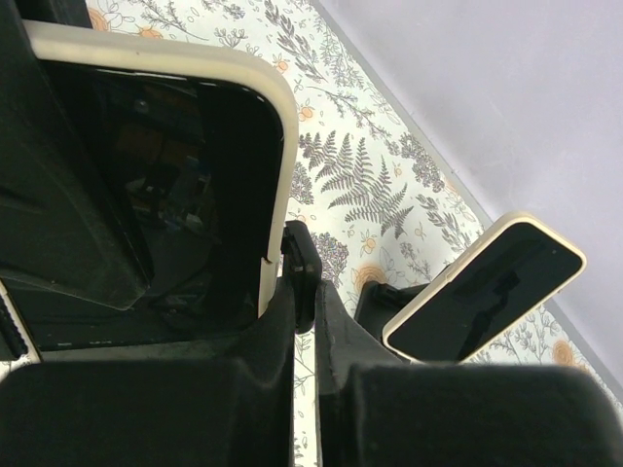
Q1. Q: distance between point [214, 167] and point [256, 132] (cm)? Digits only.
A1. 1.3

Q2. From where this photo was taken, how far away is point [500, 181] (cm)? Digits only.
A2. 51.3

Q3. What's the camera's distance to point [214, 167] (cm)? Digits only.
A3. 9.1

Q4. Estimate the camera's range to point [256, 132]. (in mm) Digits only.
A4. 84

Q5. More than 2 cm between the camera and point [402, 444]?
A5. Yes

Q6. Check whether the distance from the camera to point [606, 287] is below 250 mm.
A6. No

